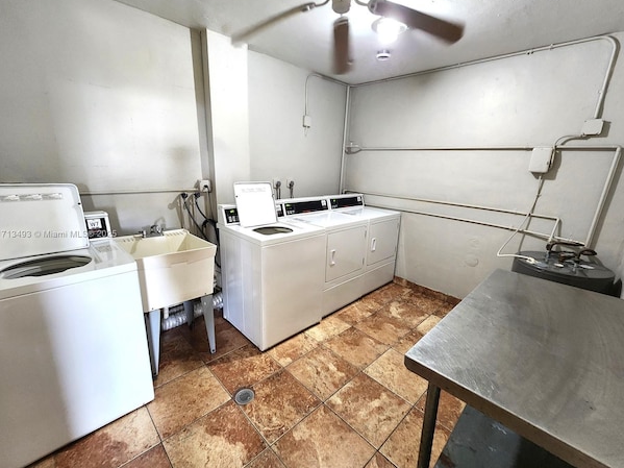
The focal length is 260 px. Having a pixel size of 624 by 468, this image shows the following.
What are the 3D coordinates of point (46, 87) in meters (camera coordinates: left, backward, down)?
(1.55, -1.58, -0.86)

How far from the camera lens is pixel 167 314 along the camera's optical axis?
84.0 inches

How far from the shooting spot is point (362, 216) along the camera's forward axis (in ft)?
8.62

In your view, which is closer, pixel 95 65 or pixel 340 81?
pixel 95 65

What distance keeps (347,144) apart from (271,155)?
1.14m

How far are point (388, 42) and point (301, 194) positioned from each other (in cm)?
162

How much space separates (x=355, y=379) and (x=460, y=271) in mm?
1637

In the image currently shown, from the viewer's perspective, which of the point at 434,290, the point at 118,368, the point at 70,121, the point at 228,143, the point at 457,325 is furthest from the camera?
the point at 434,290

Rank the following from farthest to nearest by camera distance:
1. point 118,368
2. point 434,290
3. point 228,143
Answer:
point 434,290 > point 228,143 > point 118,368

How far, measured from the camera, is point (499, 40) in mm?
1906

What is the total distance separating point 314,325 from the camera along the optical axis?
2.27 metres

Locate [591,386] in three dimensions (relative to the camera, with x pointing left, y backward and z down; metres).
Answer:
(-0.73, -0.67, 0.40)

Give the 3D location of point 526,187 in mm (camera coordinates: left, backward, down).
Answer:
(-1805, -2183, -393)

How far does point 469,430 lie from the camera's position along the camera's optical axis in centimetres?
126

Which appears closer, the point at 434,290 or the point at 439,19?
the point at 439,19

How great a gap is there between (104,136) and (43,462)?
1.80 metres

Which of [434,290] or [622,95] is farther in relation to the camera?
[434,290]

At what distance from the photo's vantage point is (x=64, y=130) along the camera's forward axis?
5.45 ft

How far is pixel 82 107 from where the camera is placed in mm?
1700

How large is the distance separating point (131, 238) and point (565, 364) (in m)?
2.29

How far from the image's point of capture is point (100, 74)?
5.65 ft

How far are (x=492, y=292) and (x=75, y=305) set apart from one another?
6.09 ft

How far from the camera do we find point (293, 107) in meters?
2.74
